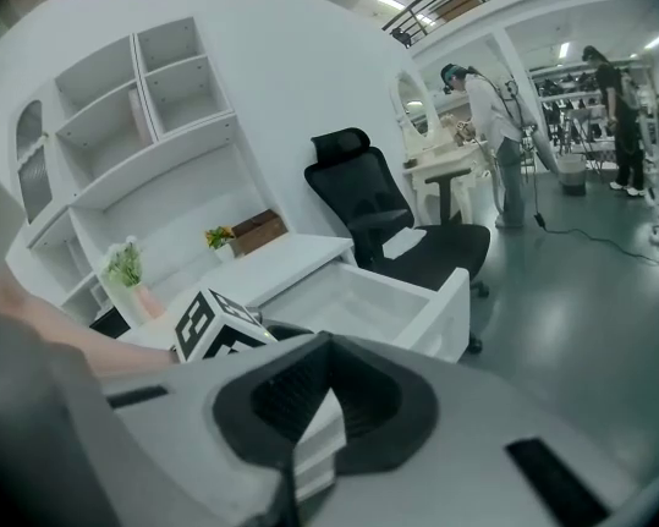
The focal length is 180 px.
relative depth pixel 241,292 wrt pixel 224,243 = -12.7in
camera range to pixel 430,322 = 6.3in
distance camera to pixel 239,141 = 24.9in
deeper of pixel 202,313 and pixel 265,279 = pixel 265,279
